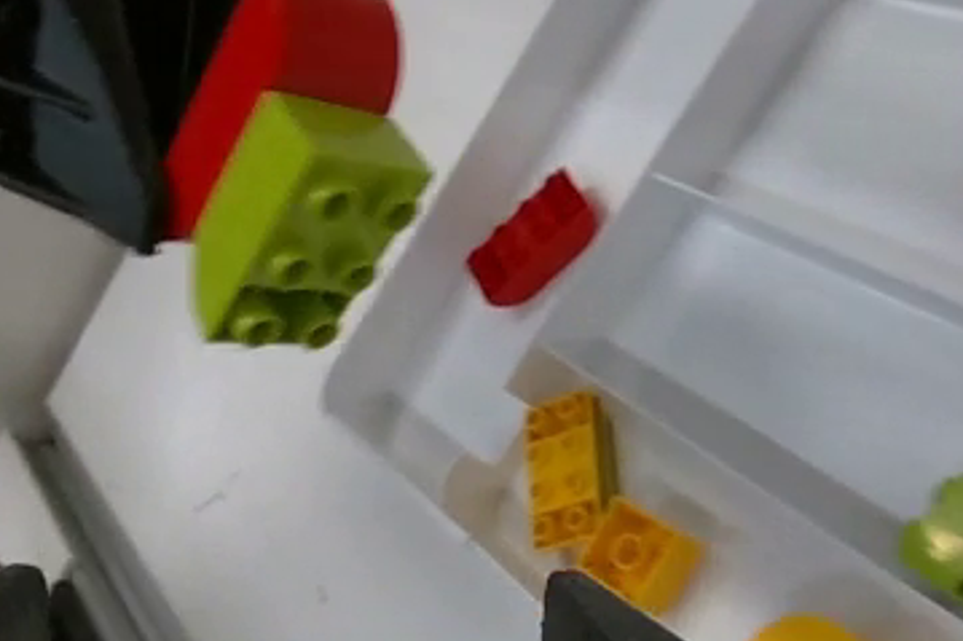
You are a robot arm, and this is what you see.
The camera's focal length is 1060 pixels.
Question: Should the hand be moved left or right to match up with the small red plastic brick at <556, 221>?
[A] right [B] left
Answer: A

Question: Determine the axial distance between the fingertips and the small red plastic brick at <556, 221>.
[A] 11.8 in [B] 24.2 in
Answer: A

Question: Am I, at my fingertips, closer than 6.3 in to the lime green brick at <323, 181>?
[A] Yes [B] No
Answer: A

